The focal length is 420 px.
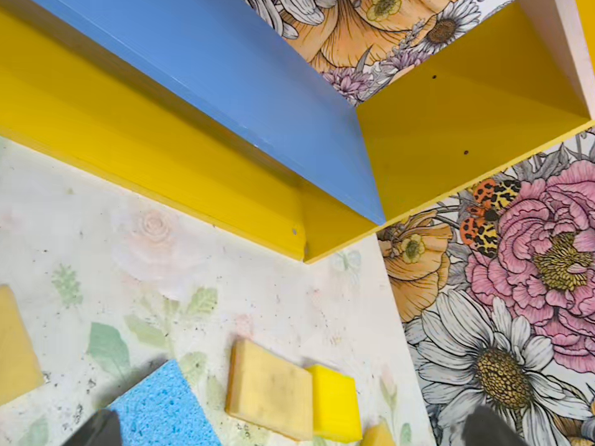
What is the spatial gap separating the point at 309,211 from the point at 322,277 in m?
0.099

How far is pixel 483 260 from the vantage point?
854 mm

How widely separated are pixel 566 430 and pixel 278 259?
56.6 centimetres

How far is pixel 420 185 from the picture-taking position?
55.4cm

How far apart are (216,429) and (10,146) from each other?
0.979ft

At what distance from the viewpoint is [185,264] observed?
1.488ft

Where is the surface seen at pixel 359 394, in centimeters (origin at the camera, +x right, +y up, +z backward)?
(9.0, -23.1, -62.7)

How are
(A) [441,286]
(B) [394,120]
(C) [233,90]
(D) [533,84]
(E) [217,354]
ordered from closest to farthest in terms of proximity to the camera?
(C) [233,90] < (E) [217,354] < (D) [533,84] < (B) [394,120] < (A) [441,286]

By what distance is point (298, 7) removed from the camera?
657mm

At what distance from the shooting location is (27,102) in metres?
0.363

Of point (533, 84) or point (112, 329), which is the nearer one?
point (112, 329)

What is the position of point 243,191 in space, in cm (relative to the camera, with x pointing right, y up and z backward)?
(-7.4, 4.2, -56.4)

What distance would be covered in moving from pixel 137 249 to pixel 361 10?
52.1 cm

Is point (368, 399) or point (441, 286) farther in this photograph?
point (441, 286)

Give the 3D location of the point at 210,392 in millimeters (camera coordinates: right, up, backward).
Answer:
(-85, -153, -418)

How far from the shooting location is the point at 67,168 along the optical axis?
38.4 cm

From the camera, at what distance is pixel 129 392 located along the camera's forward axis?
1.104 ft

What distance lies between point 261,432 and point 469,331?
546mm

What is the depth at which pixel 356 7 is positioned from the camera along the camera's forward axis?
2.226 ft

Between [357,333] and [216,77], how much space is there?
1.511ft

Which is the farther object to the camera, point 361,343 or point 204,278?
point 361,343

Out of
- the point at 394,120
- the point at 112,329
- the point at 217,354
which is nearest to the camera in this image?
the point at 112,329

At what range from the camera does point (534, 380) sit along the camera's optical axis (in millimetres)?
765
